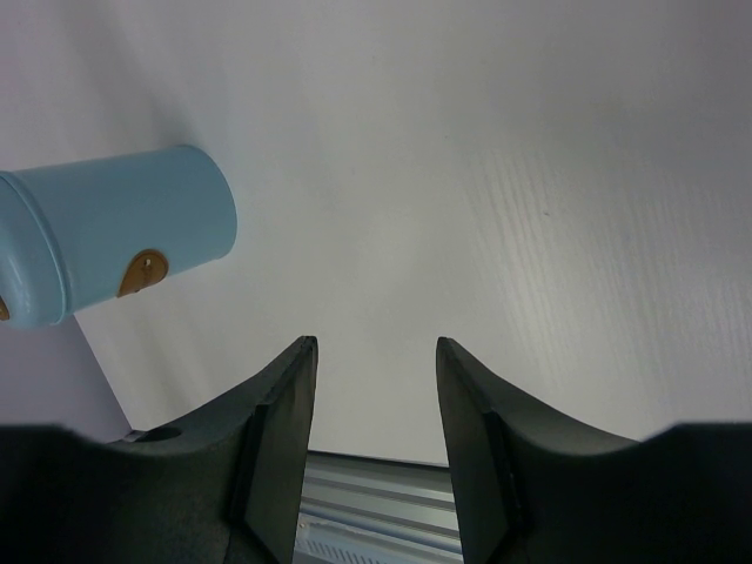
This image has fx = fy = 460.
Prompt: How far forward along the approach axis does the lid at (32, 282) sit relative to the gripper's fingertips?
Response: 10.1 cm

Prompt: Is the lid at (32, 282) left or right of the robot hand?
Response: left

